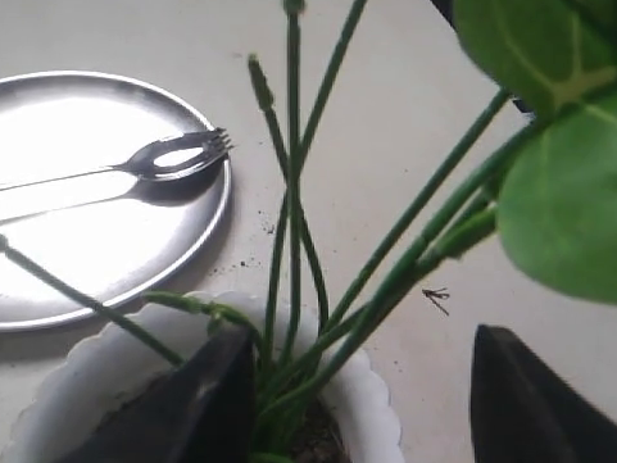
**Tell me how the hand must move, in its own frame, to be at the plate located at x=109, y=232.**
15.3 cm left, then 7.9 cm down, then 25.4 cm forward

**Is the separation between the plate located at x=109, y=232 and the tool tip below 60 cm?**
Yep

